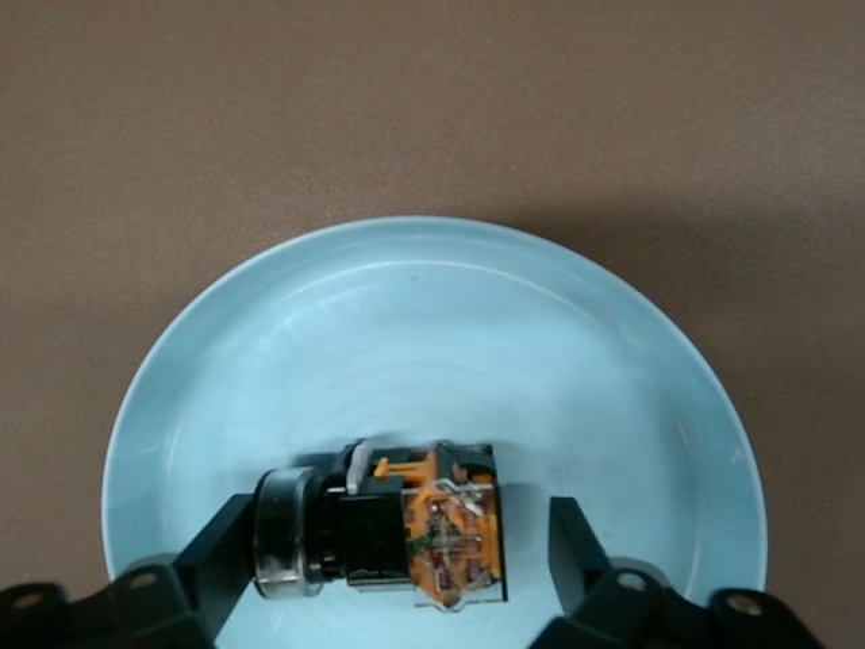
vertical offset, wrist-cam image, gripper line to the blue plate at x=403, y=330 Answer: Moving 0.063 metres up aligns it.
